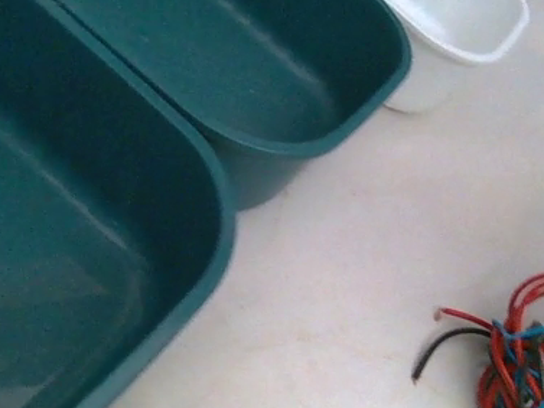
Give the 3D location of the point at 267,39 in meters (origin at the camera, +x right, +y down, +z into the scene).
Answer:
(-0.002, -0.100, 0.352)

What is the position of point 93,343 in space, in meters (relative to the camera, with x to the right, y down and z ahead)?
(-0.065, 0.051, 0.208)

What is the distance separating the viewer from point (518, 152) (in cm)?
41.7

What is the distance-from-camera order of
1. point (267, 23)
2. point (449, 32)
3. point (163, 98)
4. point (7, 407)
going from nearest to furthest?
point (7, 407), point (163, 98), point (267, 23), point (449, 32)

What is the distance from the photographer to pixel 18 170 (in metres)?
0.235

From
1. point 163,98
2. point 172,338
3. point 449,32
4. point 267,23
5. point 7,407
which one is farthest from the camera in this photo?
point 449,32

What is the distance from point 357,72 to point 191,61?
93 mm

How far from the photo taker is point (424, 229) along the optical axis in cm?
32.4

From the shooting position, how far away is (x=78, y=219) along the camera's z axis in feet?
0.766

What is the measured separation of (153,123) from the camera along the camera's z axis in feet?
0.669

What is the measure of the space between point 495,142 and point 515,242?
9.1cm

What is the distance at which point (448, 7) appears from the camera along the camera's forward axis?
0.449 meters

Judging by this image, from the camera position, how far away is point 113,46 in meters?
0.209

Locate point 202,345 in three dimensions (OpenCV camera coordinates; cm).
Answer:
(-2.8, 5.7, 22.8)

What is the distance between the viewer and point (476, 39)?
0.429 metres

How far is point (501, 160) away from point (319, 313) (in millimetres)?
213

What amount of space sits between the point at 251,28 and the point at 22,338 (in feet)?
0.756

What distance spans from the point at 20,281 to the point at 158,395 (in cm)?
6.6

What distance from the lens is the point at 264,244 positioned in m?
0.270

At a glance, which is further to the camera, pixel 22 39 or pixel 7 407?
pixel 22 39

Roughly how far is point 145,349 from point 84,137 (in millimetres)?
108

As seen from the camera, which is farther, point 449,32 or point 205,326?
point 449,32

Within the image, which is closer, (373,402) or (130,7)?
(373,402)
